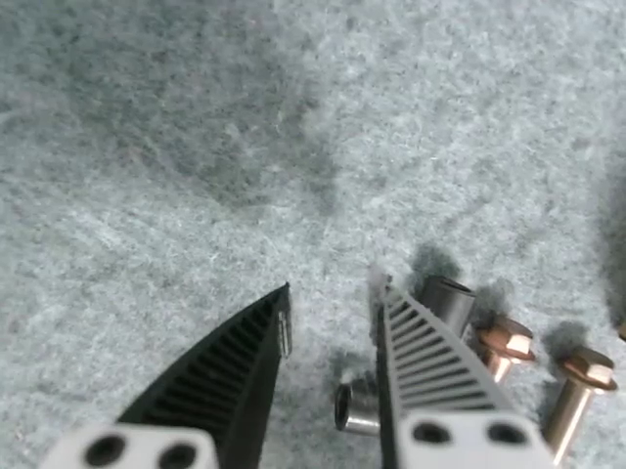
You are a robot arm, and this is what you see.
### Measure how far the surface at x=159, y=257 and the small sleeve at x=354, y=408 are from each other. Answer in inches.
3.3 inches

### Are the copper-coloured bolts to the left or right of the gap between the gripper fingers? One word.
Right

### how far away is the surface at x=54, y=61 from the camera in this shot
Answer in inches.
5.3 inches

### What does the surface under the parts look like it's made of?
It looks like a grey felt-like fabric.

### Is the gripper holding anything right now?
No, the fingers are open with nothing gripped between them.

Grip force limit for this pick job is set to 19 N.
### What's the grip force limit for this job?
The grip force limit is 19 N.

